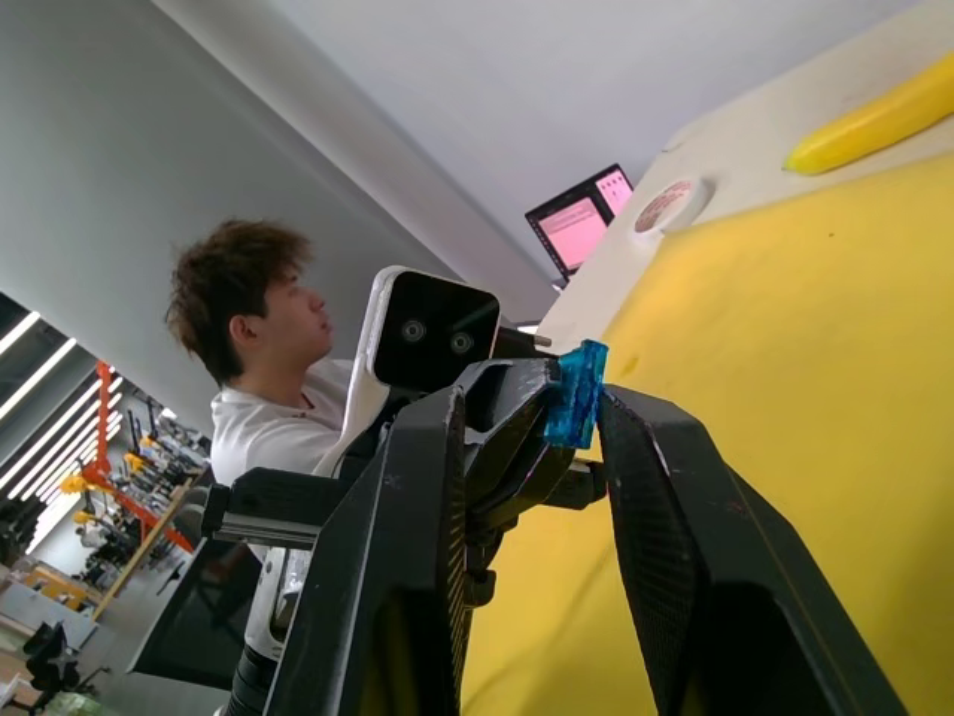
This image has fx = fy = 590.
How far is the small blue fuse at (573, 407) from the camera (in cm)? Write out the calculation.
True size ≈ 2.0 cm
Edges: (567, 448), (583, 341)
Apparent size = sqrt((583 - 567)^2 + (448 - 341)^2) = 108 px
Depth = focal length * true size / apparent size = 590 * 2.0 / 108 = 10.9 cm
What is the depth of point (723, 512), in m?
0.065
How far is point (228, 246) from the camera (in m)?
0.863
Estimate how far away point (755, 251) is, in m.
0.475
